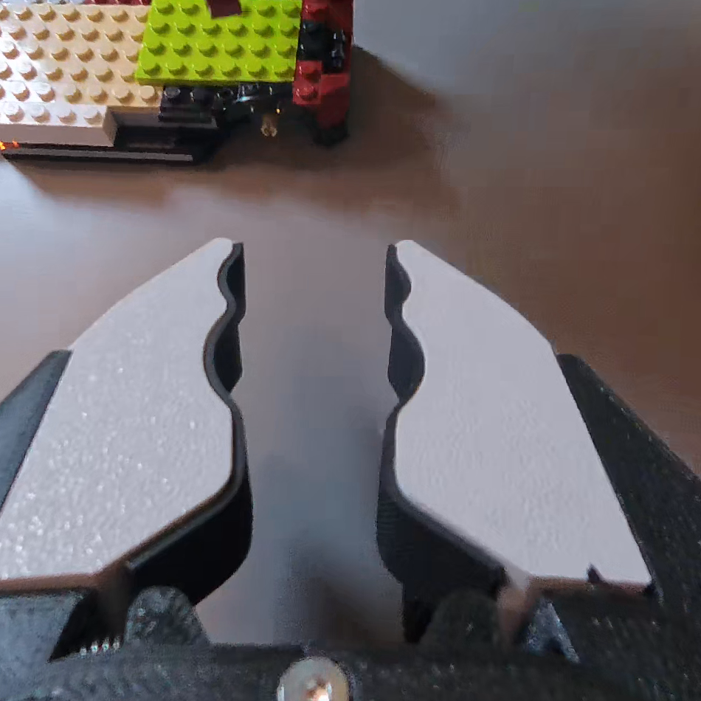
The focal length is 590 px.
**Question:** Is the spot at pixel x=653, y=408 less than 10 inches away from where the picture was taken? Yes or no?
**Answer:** yes

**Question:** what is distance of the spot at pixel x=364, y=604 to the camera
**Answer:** approximately 6.0 inches

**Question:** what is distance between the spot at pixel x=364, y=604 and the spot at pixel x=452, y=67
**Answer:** approximately 6.6 inches

